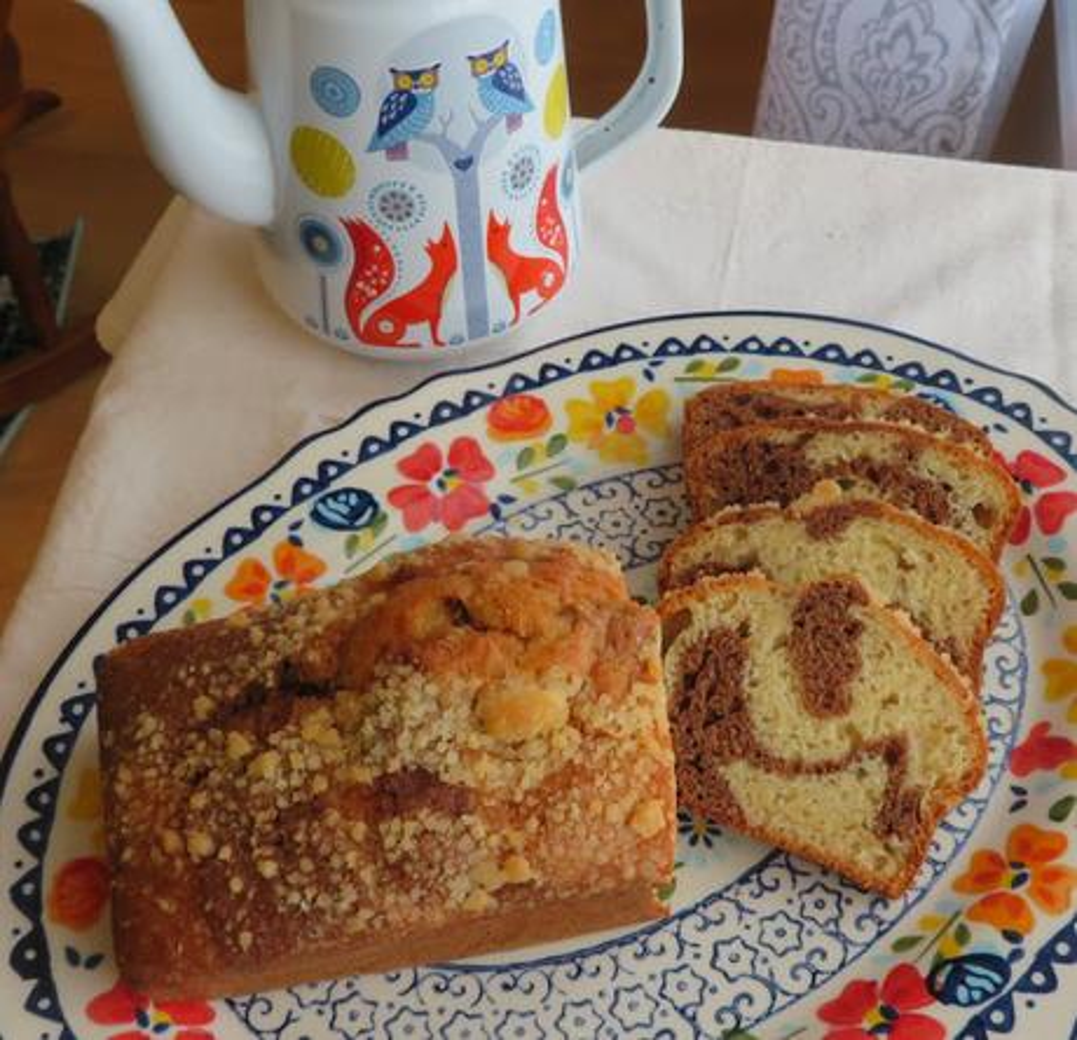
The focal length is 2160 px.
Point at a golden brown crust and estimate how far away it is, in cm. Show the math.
Position in the image: (385, 769)
Edges: (108, 849), (661, 685)
Size in pixels = √((661 − 108)² + (849 − 685)²) = 577 px
Real size ≈ 13.5 cm
Distance = focal length × real size ÷ size in pixels = 2160 × 13.5 ÷ 577 = 50.5 cm
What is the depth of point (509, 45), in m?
0.56
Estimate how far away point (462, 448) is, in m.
0.61
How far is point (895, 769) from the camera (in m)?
0.55
